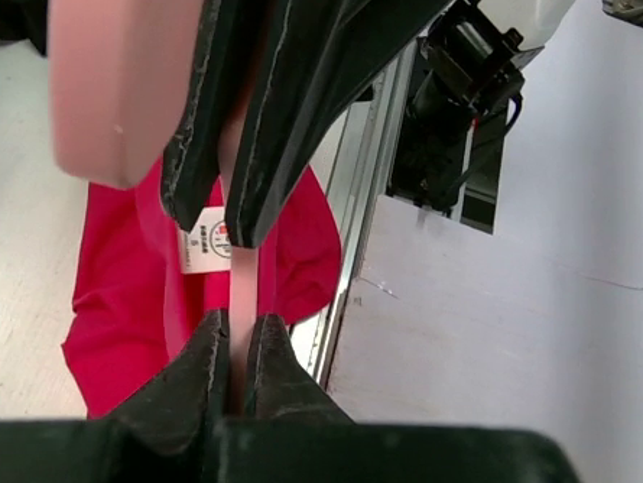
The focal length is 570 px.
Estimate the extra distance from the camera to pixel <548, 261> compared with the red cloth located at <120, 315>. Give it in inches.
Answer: Pixel <548, 261> is 6.2 inches farther back.
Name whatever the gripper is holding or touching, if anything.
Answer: A thin, pale pink strip
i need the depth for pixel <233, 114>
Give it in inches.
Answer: About 3.7 inches from the camera.
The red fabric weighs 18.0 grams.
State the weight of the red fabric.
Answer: 18.0 grams
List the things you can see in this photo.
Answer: A red cloth with a white label, black gripper fingers, a pink object, a pale surface, a metal rail and some dark equipment with a cable.
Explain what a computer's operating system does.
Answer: It manages the computer's hardware and lets other programs run on it.
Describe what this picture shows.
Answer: A close-up from a gripper's camera shows black fingers around a pale pink strip, with a bright red piece of fabric lying on a light surface behind it and machinery off to the side.
